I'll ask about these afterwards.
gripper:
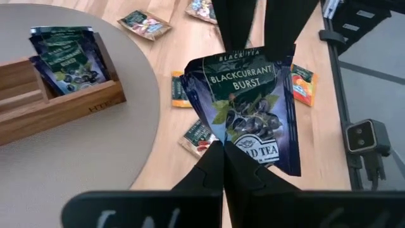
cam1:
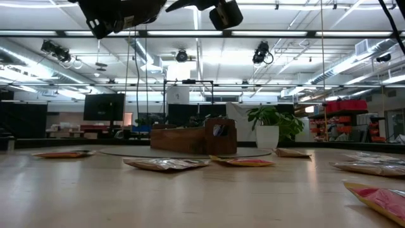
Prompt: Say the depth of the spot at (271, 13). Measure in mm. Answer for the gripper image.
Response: 82

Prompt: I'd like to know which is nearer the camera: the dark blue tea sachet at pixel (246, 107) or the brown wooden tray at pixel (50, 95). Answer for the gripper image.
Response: dark blue tea sachet

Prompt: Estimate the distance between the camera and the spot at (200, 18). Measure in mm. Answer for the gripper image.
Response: 397

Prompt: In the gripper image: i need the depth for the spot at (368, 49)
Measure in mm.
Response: 1838

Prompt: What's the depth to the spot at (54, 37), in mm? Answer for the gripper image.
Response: 237

